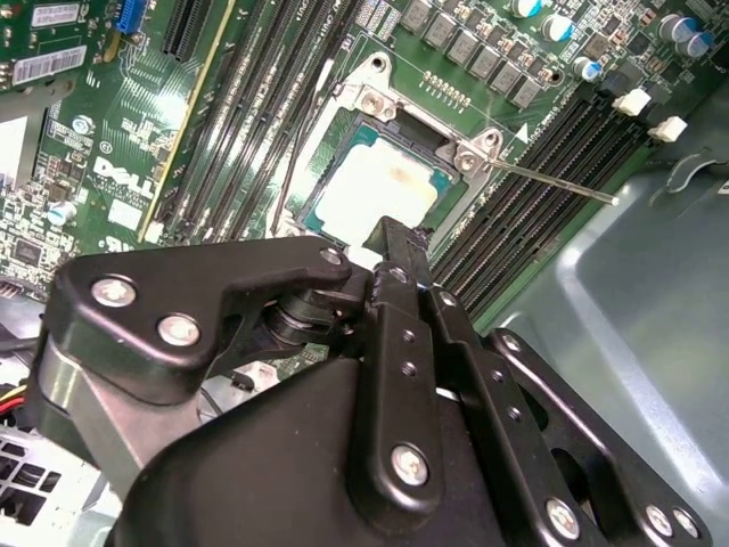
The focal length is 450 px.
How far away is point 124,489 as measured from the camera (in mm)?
60

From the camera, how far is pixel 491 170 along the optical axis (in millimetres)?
194

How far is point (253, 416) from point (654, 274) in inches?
6.62

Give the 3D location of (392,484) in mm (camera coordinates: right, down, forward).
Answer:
(4, 27, 57)

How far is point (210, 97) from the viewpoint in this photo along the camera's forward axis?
166 millimetres

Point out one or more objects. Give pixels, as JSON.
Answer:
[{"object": "thin locking lever rod", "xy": [549, 179]}]

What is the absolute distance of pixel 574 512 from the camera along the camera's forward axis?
0.07 m

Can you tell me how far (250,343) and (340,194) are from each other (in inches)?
4.08

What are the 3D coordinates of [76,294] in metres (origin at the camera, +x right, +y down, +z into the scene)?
(-0.041, 0.003, 0.064)

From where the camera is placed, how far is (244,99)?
0.584 ft

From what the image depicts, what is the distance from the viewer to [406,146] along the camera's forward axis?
0.605 feet

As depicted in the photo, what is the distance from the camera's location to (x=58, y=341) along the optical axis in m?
0.07

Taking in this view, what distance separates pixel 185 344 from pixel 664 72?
0.655ft

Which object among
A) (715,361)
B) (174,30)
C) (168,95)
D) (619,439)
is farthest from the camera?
(168,95)

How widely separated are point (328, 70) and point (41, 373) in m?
0.14

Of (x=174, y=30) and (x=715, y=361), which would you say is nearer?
(x=715, y=361)

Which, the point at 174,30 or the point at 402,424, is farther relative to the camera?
the point at 174,30

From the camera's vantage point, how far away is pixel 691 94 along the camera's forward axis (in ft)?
0.58
